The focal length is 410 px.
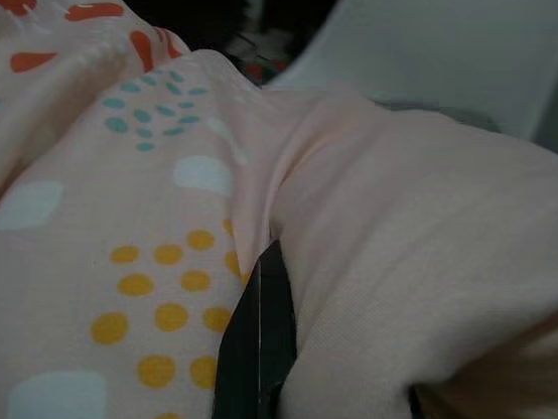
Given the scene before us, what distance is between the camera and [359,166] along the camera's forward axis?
10.1 centimetres

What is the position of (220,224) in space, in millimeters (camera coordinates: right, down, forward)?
(-16, 4, 107)

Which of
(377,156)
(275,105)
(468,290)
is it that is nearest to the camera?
(468,290)

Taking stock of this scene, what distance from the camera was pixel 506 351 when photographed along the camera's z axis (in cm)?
6.9

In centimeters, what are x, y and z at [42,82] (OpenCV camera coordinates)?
(-7.1, -3.8, 11.8)

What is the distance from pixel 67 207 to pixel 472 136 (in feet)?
0.34

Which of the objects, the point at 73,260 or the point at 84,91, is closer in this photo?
the point at 73,260

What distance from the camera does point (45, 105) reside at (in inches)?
4.49

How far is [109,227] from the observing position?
0.312 feet

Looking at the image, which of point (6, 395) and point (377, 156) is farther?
point (377, 156)

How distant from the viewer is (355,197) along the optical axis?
89 millimetres

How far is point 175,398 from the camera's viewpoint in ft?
0.24

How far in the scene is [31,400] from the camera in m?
0.07

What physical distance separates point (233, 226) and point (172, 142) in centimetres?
3.5

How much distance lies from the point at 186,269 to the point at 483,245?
6.1 centimetres

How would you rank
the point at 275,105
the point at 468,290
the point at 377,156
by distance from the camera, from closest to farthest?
the point at 468,290
the point at 377,156
the point at 275,105

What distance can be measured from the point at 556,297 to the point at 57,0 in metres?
0.20

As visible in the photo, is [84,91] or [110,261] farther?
[84,91]

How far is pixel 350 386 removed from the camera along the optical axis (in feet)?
0.20

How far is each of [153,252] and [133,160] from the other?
0.03 metres

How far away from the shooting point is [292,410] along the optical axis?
6.3 centimetres

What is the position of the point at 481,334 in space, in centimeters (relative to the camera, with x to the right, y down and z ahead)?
(3.1, 1.9, 6.4)
